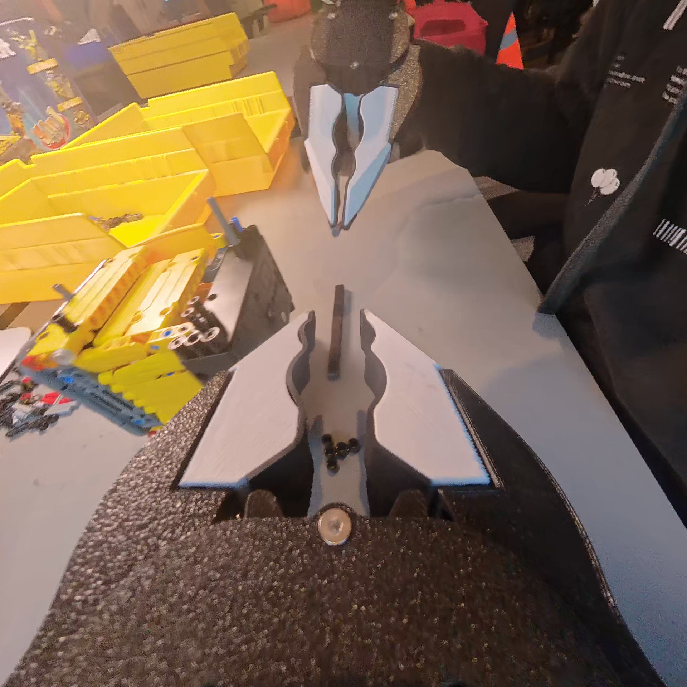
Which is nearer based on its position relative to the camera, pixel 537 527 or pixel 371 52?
pixel 537 527

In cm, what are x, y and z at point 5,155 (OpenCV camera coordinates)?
(-50.8, -28.2, 43.3)

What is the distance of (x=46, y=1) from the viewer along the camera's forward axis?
472 millimetres

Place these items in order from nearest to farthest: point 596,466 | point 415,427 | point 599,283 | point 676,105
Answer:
point 415,427
point 676,105
point 596,466
point 599,283

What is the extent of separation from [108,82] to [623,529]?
1.076 metres

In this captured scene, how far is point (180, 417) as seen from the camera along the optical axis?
7.8cm

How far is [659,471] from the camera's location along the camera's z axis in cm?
16.1

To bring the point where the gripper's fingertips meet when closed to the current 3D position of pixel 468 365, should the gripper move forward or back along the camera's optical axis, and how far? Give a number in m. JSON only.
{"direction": "forward", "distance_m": 0.061}

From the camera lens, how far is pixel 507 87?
0.945 ft

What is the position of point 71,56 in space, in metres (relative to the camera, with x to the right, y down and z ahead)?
(-0.478, -0.503, 0.505)

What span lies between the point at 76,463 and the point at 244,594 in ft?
0.867

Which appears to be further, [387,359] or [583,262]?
[583,262]

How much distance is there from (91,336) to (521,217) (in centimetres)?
48.3

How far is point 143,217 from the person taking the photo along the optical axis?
46.7 centimetres

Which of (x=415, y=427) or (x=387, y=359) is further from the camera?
(x=387, y=359)

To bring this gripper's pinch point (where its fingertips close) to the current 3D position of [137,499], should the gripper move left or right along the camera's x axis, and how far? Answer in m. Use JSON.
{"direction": "left", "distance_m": 0.042}

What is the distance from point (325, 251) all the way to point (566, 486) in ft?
0.951

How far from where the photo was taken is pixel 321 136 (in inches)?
8.22

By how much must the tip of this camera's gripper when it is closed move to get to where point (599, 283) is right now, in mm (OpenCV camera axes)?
(169, -25, 37)

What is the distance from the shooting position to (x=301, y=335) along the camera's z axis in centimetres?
11.6

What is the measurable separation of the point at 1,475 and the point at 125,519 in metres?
0.289

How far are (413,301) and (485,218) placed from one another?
5.69 inches

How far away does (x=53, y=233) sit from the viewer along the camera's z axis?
0.889 ft

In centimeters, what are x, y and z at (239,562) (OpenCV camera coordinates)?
(-1.7, 3.6, 4.7)

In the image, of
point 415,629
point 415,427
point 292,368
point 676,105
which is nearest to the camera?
point 415,629

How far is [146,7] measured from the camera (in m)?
2.831

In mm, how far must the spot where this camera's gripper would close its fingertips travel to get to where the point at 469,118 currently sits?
290
